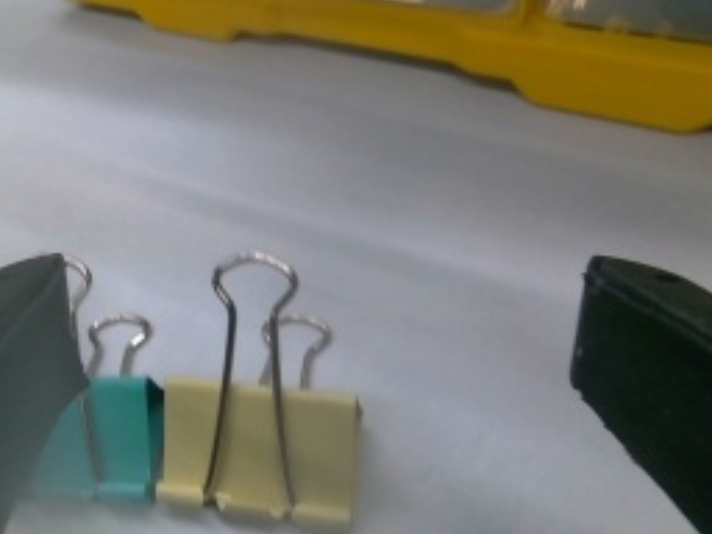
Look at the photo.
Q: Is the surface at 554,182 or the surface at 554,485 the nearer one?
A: The surface at 554,485 is closer.
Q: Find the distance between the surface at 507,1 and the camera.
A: I'd estimate 21.9 cm.
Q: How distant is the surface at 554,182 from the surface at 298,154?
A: Around 8.5 cm, point to point.
